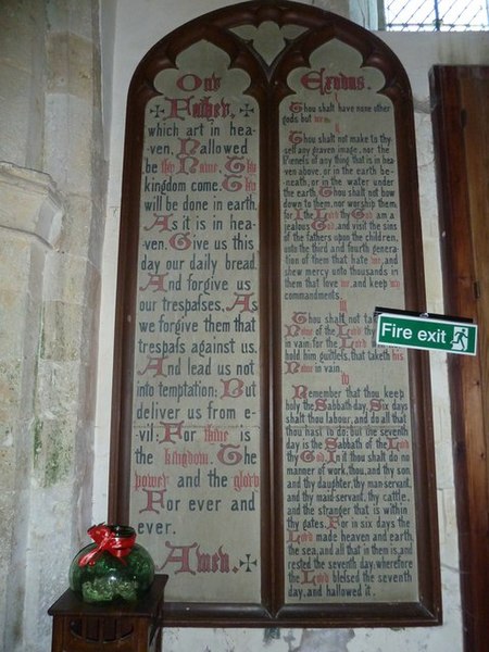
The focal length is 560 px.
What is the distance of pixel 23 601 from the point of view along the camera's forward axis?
2119 millimetres

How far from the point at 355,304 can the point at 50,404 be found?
1428 mm

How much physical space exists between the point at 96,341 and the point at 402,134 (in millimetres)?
1835

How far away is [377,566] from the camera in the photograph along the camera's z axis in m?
2.42

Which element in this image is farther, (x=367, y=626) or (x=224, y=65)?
(x=224, y=65)

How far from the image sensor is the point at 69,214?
2453 mm

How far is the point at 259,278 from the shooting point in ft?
8.73

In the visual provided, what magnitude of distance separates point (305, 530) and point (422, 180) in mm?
1780

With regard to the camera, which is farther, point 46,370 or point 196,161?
point 196,161

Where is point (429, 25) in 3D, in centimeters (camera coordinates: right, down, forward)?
(109, -177, 330)

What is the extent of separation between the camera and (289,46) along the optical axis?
2.94 m

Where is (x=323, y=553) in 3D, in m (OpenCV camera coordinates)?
(0.34, 0.99, 2.43)

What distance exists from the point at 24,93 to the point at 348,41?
5.56 feet

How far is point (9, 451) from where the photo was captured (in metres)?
2.07

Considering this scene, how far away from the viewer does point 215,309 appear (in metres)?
2.62

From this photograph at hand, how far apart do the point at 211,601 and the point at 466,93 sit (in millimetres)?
2701

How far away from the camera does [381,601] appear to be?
2.40 metres

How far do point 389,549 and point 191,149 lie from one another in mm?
2101

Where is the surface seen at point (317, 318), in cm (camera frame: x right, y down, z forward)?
(34, -3, 263)

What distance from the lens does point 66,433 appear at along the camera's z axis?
7.52ft
